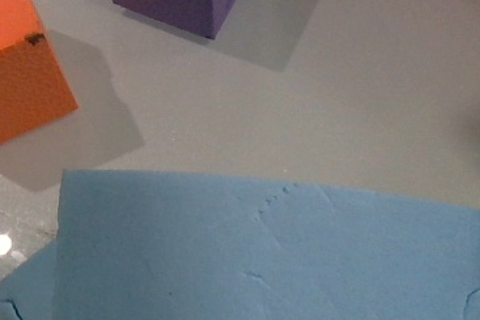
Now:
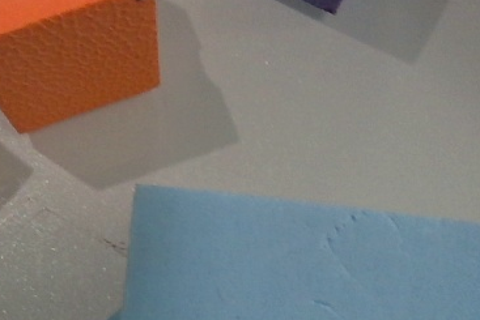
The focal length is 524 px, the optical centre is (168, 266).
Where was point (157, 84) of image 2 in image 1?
[76, 107]
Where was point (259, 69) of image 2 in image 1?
[158, 88]
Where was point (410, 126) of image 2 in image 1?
[281, 121]
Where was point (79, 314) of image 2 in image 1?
hidden
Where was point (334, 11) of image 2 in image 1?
[212, 37]
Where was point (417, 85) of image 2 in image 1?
[286, 88]
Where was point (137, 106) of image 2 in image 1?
[64, 125]
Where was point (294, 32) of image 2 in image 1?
[185, 56]
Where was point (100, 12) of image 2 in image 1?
[7, 56]
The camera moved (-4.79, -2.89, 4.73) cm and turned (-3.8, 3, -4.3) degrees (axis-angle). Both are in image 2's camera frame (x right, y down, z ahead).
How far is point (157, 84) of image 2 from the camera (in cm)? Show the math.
Same point in image 1: (76, 107)
Lens distortion: small
Corrected for the turn = (76, 107) rotated by (3.8, -3, 4.3) degrees = (59, 59)
Disparity in x = 59 - 157 = -98 px
Pixels from centre = 59 - 168 = -109 px
Depth = (focal length × move right - pixels from centre × move ahead) / disparity = (524 × (-4.79) - (-109) × 4.73) / (-98) = (-2509.96 - (-515.57)) / (-98) = -1994.39 / (-98) = 20.4 cm
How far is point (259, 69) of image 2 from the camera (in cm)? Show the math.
Same point in image 1: (158, 88)
Lens distortion: small
Corrected for the turn = (158, 88) rotated by (3.8, -3, 4.3) degrees = (145, 47)
Disparity in x = 145 - 259 = -114 px
Pixels from centre = 145 - 168 = -23 px
Depth = (focal length × move right - pixels from centre × move ahead) / disparity = (524 × (-4.79) - (-23) × 4.73) / (-114) = (-2509.96 - (-108.79)) / (-114) = -2401.17 / (-114) = 21.1 cm
